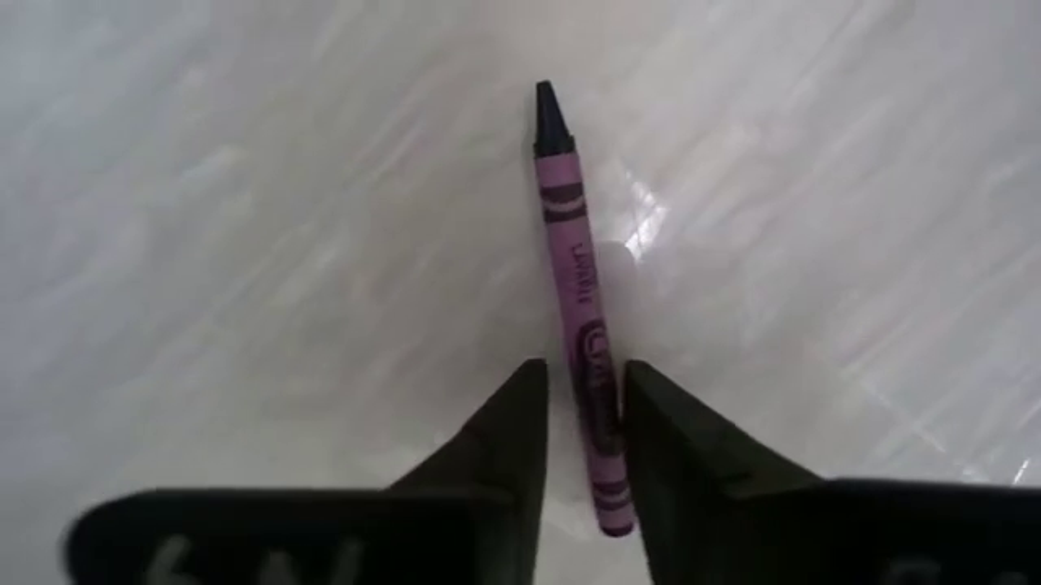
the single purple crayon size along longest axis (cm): 8.4
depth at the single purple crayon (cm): 9.0
